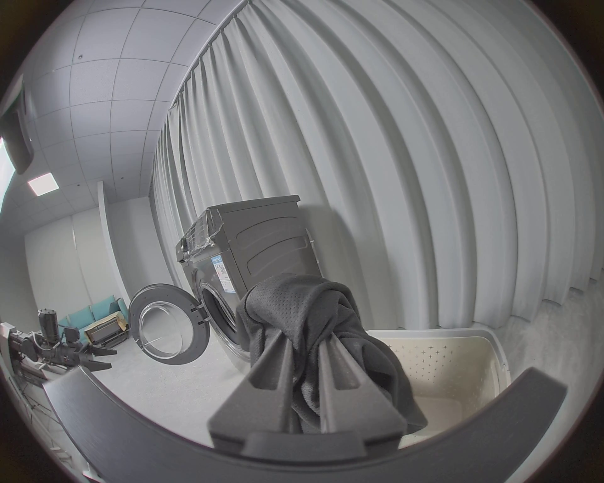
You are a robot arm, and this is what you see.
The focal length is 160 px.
Operator: How far back from the lens is the garment at [302, 314]?
Robot: roughly 76mm
Operator: How far is the spot at [352, 176] from where the picture was taken?
Robot: roughly 663mm
Operator: Say whether the spot at [258, 233] sits closer to the lens than the spot at [303, 210] does.
Robot: yes
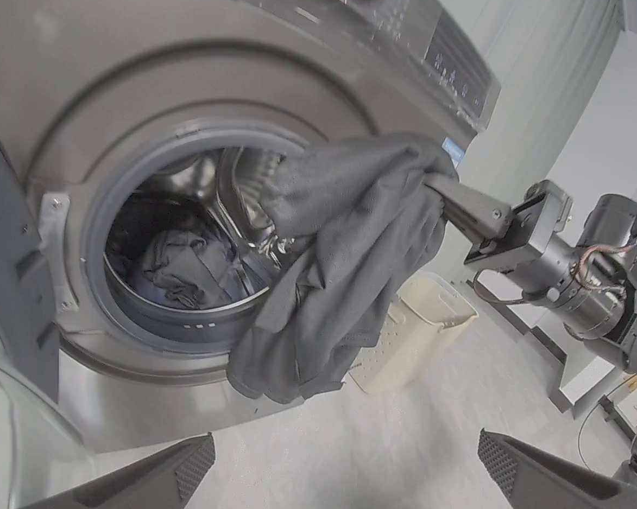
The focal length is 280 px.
Operator: How far back from the lens is the spot at [330, 199]?
Robot: roughly 190mm
Operator: How far is the spot at [168, 439] from where the picture was taken?
Robot: roughly 467mm
Operator: Say whether the spot at [258, 229] sits closer to the lens than the spot at [146, 423] does.
Robot: no
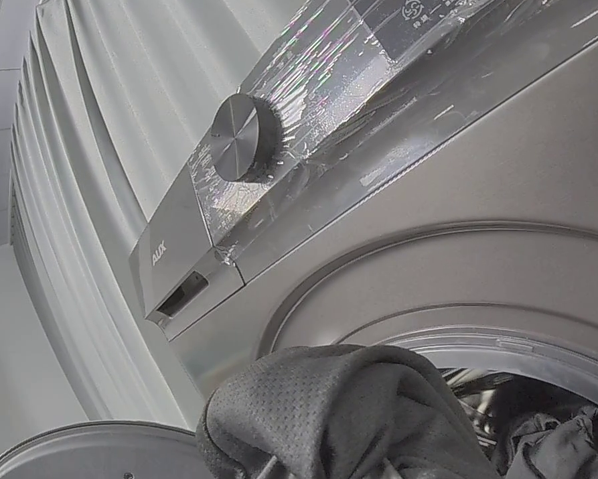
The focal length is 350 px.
Operator: How far back from the lens is the spot at [25, 463]?
Robot: roughly 249mm
Operator: How far is the spot at [155, 373] from where the picture was taken?
Robot: roughly 1240mm
Operator: Say whether the spot at [400, 260] sits closer to the lens than the spot at [100, 234] does.
Robot: yes
